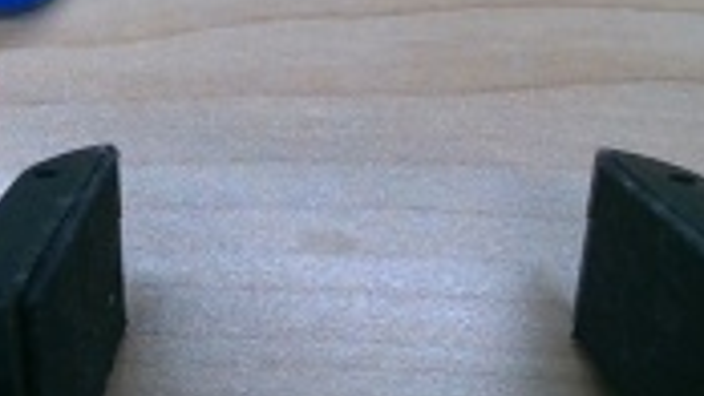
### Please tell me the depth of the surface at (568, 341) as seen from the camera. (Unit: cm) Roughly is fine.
11 cm from the camera.

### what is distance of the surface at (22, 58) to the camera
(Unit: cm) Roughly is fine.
The depth is 12 cm.

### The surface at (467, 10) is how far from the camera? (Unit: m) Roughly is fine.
Roughly 0.13 m.

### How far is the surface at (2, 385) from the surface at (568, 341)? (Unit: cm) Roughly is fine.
I get 7 cm.

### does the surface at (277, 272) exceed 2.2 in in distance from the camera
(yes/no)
Yes

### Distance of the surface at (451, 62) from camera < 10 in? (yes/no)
Yes

